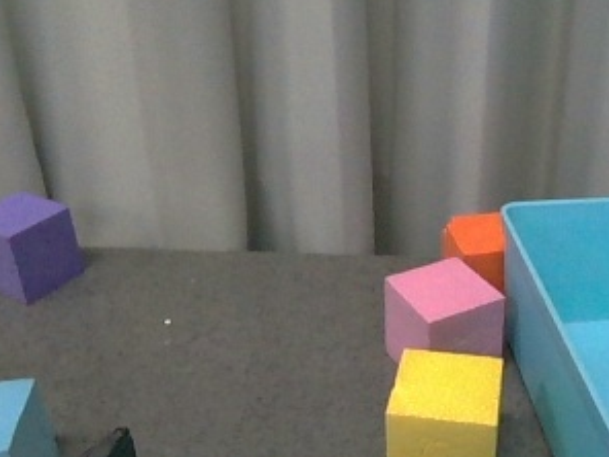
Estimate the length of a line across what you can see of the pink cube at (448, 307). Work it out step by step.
Real span ≈ 7.6 cm
Endpoints: (386, 310), (503, 305)
Span in pixels = √((503 - 386)² + (310 - 305)²) = 117 px
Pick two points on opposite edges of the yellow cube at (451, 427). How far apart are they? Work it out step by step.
Real span ≈ 5.7 cm
Endpoints: (385, 423), (496, 431)
Span in pixels = √((496 - 385)² + (431 - 423)²) = 111 px
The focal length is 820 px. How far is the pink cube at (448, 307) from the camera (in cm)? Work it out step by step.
Depth = focal length · real span / span in pixels = 820 · 7.6 / 117 = 53.3 cm
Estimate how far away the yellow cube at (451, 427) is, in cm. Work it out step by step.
Depth = focal length · real span / span in pixels = 820 · 5.7 / 111 = 42.1 cm
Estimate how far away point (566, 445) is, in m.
0.444
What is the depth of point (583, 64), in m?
0.664
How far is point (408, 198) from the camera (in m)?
0.721
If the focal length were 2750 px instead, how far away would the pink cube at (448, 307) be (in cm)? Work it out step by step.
Depth = focal length · real span / span in pixels = 2750 · 7.6 / 117 = 178.6 cm
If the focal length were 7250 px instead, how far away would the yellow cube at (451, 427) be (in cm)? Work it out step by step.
Depth = focal length · real span / span in pixels = 7250 · 5.7 / 111 = 372.3 cm
